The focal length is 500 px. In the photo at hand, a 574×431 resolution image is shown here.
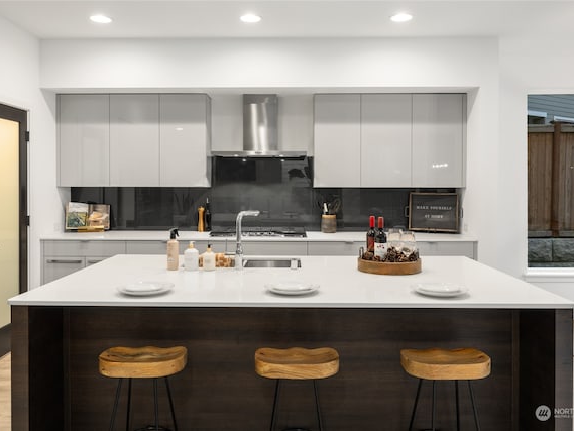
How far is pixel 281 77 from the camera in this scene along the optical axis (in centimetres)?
454

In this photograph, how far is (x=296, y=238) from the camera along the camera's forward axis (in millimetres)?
4574

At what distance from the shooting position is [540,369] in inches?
89.7

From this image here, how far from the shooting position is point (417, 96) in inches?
188

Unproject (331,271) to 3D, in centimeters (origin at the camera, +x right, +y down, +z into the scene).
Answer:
(26, 32, 291)

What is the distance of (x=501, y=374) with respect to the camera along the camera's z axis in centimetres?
249

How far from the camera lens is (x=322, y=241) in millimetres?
4554

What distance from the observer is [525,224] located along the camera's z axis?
519cm

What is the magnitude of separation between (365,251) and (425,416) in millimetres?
982

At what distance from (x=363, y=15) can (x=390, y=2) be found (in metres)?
0.31

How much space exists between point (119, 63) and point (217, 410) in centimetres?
337

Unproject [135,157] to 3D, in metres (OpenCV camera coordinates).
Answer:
(-1.47, -0.56, 4.85)

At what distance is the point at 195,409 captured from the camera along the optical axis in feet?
8.23

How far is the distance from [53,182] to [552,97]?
515cm

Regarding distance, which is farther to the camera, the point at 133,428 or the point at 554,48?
the point at 554,48

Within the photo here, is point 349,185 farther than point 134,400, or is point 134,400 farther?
point 349,185

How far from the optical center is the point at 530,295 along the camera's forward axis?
7.37ft

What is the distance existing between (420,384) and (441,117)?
125 inches

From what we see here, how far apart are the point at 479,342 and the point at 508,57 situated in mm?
3679

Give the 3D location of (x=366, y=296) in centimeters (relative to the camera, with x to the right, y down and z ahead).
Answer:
(35, 36, 222)

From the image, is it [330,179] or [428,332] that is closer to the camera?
[428,332]
